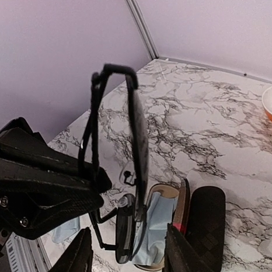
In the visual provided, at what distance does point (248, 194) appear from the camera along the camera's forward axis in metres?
0.310

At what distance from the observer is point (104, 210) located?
1.333 ft

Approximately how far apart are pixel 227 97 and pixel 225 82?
7.3 cm

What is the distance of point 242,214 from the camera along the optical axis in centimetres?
29.2

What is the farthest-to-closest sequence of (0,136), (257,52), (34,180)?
(257,52) → (0,136) → (34,180)

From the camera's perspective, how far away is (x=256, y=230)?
26.2 centimetres

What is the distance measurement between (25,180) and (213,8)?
626 mm

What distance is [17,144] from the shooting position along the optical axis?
0.112 metres

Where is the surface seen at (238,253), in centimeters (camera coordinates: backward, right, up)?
(-25.0, 16.2, -18.2)

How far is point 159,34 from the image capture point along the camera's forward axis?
2.468ft

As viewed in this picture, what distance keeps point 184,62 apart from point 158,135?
1.300ft

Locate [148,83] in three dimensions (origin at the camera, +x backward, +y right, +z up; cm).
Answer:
(-69.9, 4.5, 18.7)

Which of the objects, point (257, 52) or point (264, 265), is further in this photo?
point (257, 52)

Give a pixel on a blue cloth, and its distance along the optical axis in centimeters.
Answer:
[157,236], 30.5 centimeters

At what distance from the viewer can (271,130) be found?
1.224 ft

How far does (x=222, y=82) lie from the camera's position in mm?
545

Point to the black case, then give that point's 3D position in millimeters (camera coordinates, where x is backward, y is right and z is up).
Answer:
(206, 228), at (-270, 108, -138)

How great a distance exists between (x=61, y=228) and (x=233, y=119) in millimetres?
471

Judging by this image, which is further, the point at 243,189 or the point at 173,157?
the point at 173,157
